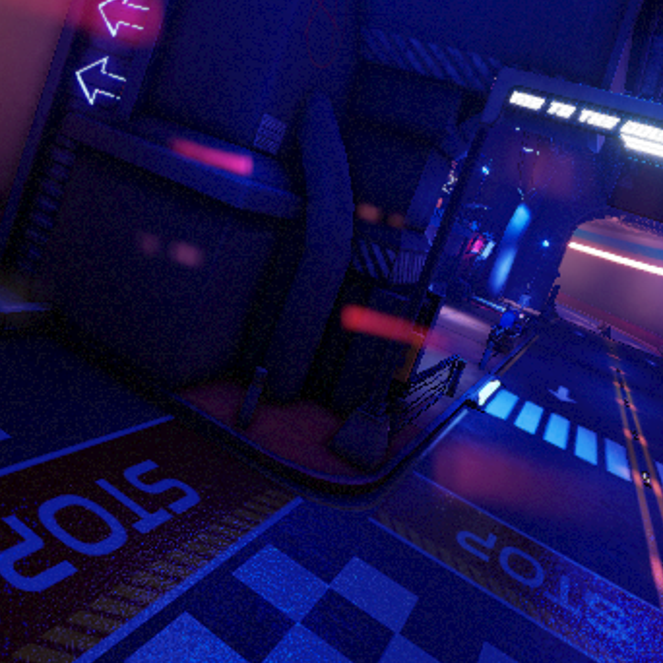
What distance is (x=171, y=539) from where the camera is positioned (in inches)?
306

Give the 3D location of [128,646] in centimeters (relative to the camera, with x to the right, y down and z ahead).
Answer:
(-189, 282, 614)

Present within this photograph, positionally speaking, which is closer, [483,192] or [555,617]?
[555,617]

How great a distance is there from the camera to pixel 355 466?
37.0 ft

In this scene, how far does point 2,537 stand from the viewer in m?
6.66

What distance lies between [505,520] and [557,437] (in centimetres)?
776

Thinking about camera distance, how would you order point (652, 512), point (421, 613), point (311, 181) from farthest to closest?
point (652, 512) > point (311, 181) > point (421, 613)

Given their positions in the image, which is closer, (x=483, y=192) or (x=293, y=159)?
(x=293, y=159)

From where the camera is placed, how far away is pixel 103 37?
11.6 m

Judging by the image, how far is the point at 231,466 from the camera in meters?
9.97

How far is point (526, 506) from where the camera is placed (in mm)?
13156

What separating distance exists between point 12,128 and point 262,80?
22.6 ft

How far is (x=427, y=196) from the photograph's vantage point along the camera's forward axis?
14.3m

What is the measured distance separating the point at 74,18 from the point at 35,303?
5.88 meters

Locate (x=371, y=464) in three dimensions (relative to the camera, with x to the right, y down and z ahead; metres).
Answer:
(0.64, 2.17, 11.27)

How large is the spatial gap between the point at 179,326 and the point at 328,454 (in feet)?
11.2

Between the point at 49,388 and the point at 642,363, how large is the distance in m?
47.9

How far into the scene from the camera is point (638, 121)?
9.46m

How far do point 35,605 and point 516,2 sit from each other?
11.2 metres

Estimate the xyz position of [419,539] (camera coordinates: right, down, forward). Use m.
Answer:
(1.29, 3.05, 10.21)

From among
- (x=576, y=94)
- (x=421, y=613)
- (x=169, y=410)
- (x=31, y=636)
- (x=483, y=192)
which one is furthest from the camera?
(x=483, y=192)

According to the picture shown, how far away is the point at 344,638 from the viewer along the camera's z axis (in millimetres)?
7468
